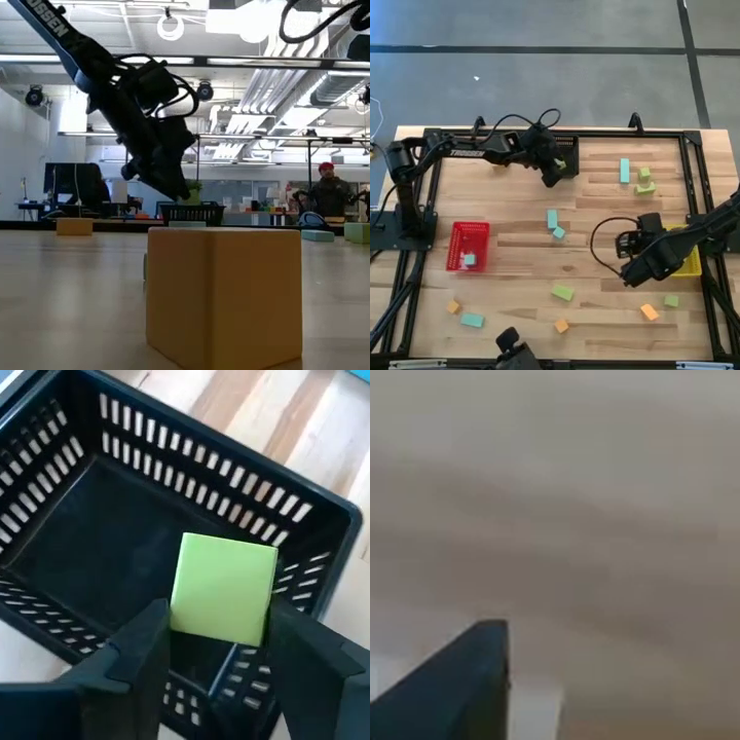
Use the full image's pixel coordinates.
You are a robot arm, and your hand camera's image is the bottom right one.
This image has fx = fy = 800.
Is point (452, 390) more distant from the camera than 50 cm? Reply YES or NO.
NO
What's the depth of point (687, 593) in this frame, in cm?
~22.4 cm
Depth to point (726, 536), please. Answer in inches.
~8.9 in
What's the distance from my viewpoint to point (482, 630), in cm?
~10.3 cm
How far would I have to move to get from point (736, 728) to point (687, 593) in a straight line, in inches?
~1.5 in
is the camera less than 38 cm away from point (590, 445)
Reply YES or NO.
YES
